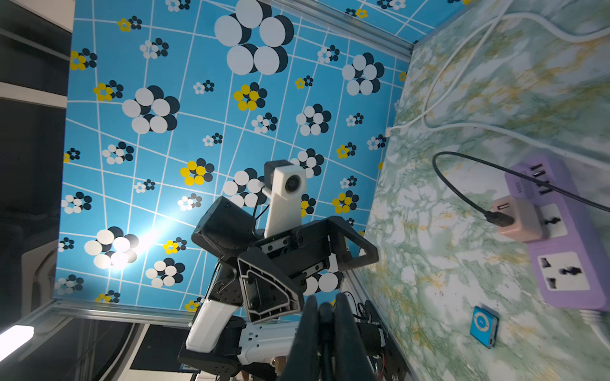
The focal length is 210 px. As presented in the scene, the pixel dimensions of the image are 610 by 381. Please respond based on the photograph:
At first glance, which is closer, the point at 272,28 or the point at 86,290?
the point at 272,28

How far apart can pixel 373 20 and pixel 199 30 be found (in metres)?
0.521

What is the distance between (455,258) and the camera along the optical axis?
36.8cm

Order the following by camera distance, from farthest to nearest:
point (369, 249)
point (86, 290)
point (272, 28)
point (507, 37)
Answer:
point (86, 290)
point (272, 28)
point (507, 37)
point (369, 249)

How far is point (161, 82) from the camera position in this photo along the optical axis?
640 mm

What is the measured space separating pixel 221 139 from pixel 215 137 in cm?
2.1

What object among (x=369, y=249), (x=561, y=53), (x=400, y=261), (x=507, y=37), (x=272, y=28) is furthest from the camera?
(x=272, y=28)

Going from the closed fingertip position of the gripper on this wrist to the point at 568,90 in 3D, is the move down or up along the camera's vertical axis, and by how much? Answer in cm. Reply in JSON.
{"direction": "up", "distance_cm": 16.2}

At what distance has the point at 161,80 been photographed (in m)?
0.639

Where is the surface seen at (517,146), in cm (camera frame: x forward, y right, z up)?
(31.1, 29.3, 5.5)

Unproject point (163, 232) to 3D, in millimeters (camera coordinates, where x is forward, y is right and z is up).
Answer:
(720, -520, -146)

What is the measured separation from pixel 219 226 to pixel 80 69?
73.7cm

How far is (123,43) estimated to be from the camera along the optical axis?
61.0cm

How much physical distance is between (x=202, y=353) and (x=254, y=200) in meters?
0.421

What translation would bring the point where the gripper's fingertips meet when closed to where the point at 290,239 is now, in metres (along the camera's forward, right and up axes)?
(0.166, -0.032, -0.010)

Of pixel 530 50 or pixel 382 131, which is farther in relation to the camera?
pixel 382 131

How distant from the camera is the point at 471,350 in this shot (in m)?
0.310

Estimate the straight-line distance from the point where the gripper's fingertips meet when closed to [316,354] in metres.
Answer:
0.031

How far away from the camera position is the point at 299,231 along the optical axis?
0.260 meters

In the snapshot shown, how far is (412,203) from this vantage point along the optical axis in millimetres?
507

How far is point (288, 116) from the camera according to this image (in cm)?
70.6

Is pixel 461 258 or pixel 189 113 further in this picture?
pixel 189 113

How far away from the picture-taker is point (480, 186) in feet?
1.159

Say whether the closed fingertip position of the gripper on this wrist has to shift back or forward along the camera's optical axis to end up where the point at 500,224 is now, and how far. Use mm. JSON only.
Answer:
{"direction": "forward", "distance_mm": 138}

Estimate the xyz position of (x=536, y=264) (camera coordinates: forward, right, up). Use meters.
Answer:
(0.243, 0.250, -0.083)

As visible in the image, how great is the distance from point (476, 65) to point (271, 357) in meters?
0.677

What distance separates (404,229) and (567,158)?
0.999 feet
